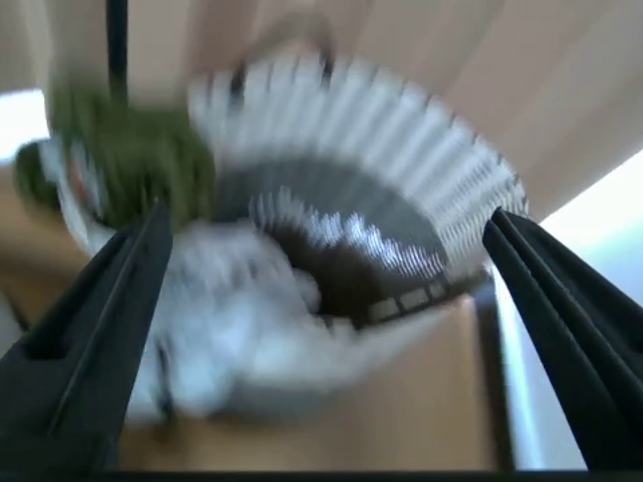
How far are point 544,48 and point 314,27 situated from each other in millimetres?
362

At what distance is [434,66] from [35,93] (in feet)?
2.33

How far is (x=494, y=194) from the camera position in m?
0.59

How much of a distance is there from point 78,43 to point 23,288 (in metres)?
0.41

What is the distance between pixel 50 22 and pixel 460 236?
713mm

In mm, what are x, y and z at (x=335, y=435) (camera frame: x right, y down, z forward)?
(23, 325, 728)

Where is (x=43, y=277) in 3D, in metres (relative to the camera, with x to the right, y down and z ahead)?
(-0.457, 0.061, 0.692)

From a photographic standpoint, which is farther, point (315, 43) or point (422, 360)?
point (422, 360)

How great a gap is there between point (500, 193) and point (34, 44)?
2.500ft

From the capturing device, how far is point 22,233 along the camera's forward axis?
718mm

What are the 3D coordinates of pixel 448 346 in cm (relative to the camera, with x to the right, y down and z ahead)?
(26.0, 21.8, 91.9)

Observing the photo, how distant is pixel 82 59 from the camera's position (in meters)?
0.71

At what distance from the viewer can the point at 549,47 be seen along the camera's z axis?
0.70 metres

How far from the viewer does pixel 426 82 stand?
752 mm

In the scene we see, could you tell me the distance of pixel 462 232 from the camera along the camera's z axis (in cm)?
63.5

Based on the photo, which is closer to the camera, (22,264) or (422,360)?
(22,264)

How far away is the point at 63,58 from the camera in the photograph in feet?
2.34

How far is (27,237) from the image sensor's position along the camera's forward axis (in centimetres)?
71.7

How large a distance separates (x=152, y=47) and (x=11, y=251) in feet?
1.34

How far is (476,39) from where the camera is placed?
0.70m
